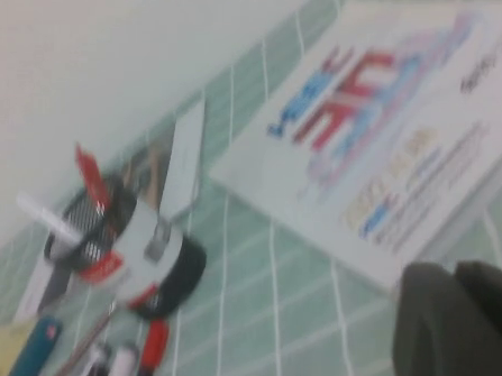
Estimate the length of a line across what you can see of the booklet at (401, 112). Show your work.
Physical size ≈ 20.6 cm
Edges: (301, 234), (493, 1)
Size in pixels = √((493 - 301)² + (234 - 1)²) = 302 px
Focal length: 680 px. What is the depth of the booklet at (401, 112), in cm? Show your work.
Depth = focal length × physical size / size in pixels = 680 × 20.6 / 302 = 46.4 cm
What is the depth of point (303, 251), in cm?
45.9
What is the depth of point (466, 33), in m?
0.464
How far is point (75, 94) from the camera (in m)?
0.857
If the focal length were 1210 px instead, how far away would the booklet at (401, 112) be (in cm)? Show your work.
Depth = focal length × physical size / size in pixels = 1210 × 20.6 / 302 = 82.5 cm
